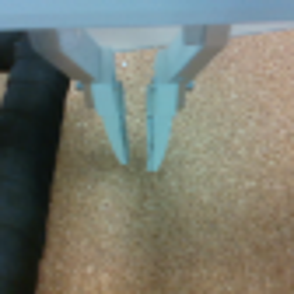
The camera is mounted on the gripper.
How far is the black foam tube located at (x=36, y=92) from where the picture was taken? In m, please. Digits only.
0.179
